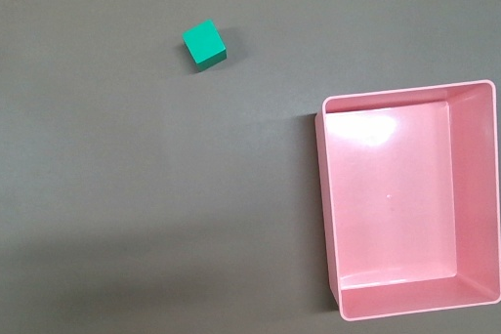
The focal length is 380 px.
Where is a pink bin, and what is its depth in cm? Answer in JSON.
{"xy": [407, 156], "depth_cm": 62.1}
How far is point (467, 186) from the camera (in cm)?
59.6
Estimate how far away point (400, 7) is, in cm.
59.3
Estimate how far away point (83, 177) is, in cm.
61.6
